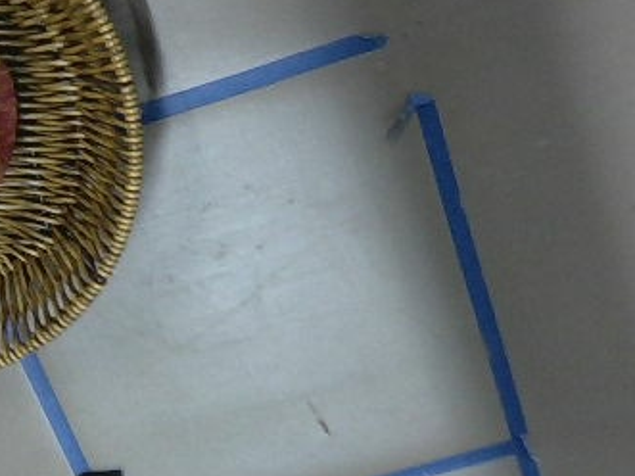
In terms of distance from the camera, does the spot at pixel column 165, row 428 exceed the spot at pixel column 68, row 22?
yes
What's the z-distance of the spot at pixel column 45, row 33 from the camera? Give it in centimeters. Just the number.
37.9
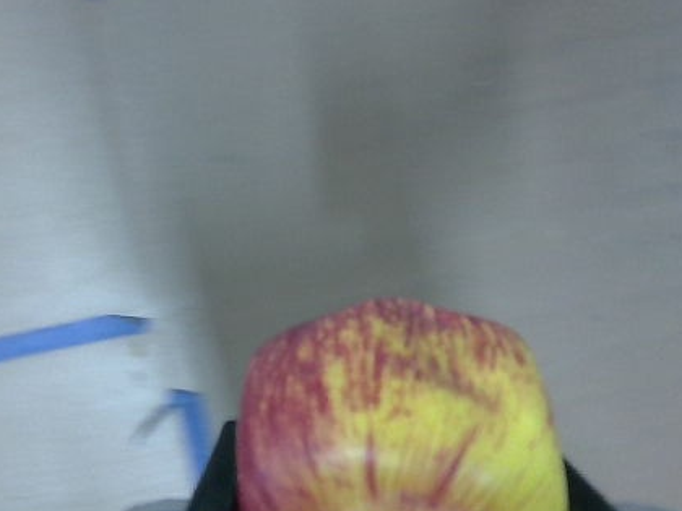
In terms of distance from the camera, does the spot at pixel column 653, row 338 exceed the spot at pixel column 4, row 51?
yes
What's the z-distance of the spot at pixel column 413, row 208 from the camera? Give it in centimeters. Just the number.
24.8
